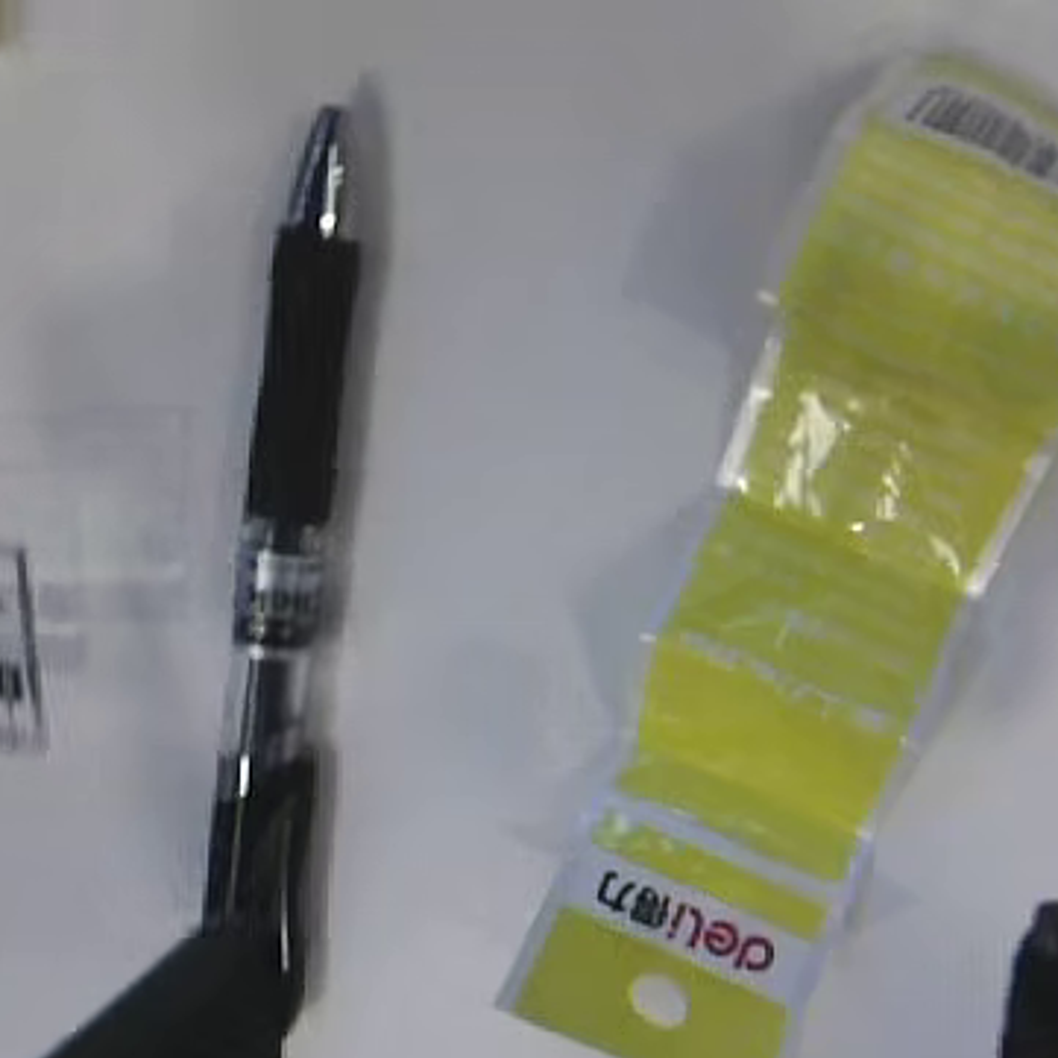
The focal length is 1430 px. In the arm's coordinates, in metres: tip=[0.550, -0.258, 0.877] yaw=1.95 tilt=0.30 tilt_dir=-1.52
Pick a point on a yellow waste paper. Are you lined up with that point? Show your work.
Yellow waste paper: pixel (974, 241)
Where the gripper would land: (769, 681)
Error right in the picture ≈ 0.021 m
Error up in the picture ≈ 0.054 m
Picture right, in the arm's axes = (cos(yaw), sin(yaw)) = (cos(1.95), sin(1.95)) = (-0.370, 0.929)
Picture up, in the arm's axes = (-sin(yaw), cos(yaw)) = (-0.929, -0.370)
Move = error right × picture right + error up × picture up = 0.021 × (-0.370, 0.929) + 0.054 × (-0.929, -0.370) = (-0.058, 0.000) m
New position = tip + move = (0.550, -0.258) + (-0.058, 0.000) = (0.492, -0.258) m
Distance to move = √((-0.058)² + 0.000²) = 0.058 m
Lined up (within 0.02 m)? 0.058 ≥ 0.02, so no
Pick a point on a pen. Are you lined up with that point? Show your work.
Pen: pixel (259, 833)
Where the gripper would land: (769, 681)
Error right in the picture ≈ -0.075 m
Error up in the picture ≈ -0.031 m
Picture right, in the arm's axes = (cos(yaw), sin(yaw)) = (cos(1.95), sin(1.95)) = (-0.370, 0.929)
Picture up, in the arm's axes = (-sin(yaw), cos(yaw)) = (-0.929, -0.370)
Move = error right × picture right + error up × picture up = -0.075 × (-0.370, 0.929) + (-0.031) × (-0.929, -0.370) = (0.057, -0.058) m
New position = tip + move = (0.550, -0.258) + (0.057, -0.058) = (0.607, -0.316) m
Distance to move = √(0.057² + (-0.058)²) = 0.081 m
Lined up (within 0.02 m)? 0.081 ≥ 0.02, so no
